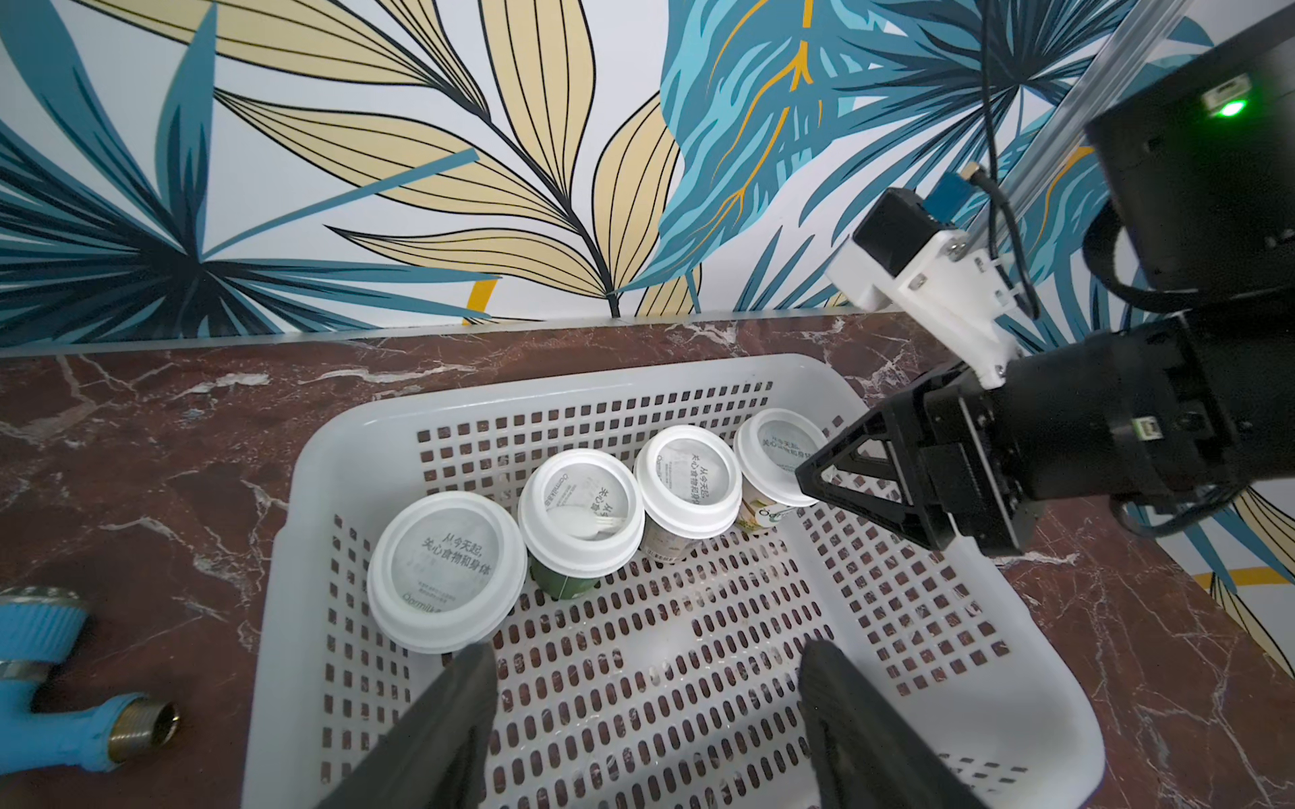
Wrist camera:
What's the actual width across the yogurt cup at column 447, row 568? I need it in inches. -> Something like 2.8in.
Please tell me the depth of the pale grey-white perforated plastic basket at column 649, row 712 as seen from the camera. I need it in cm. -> 27.0cm, roughly.
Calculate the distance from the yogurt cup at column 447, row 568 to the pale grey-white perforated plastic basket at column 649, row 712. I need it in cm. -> The distance is about 14.6cm.
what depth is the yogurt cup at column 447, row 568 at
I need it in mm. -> It's roughly 223mm from the lens.
